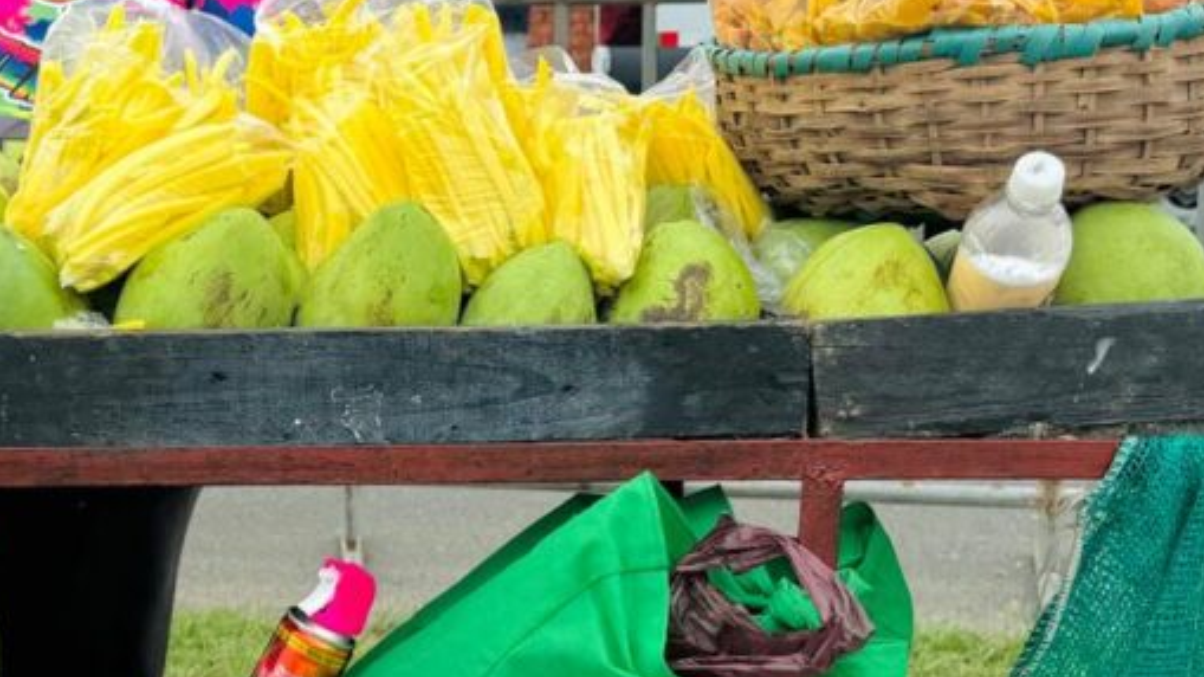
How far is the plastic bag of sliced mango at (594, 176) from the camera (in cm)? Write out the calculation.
Endpoints: (588, 75), (604, 293)
True size ~ 19.4 cm
Size in the image = sqrt((604 - 588)**2 + (293 - 75)**2) = 219 px
Focal length ~ 2150 px
Distance = focal length * true size / size in the image = 2150 * 19.4 / 219 = 190.5 cm
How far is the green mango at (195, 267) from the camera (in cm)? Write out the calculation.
Endpoints: (116, 301), (298, 298)
True size ~ 15.3 cm
Size in the image = sqrt((298 - 116)**2 + (301 - 298)**2) = 182 px
Distance = focal length * true size / size in the image = 2150 * 15.3 / 182 = 180.7 cm
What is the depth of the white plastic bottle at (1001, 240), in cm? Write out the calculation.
Endpoints: (1023, 154), (1022, 309)
True size ~ 12.8 cm
Size in the image = sqrt((1023 - 1022)**2 + (309 - 154)**2) = 155 px
Distance = focal length * true size / size in the image = 2150 * 12.8 / 155 = 177.5 cm
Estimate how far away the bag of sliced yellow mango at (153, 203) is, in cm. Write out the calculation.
Endpoints: (51, 257), (284, 138)
True size ~ 22.7 cm
Size in the image = sqrt((284 - 51)**2 + (257 - 138)**2) = 262 px
Distance = focal length * true size / size in the image = 2150 * 22.7 / 262 = 186.3 cm
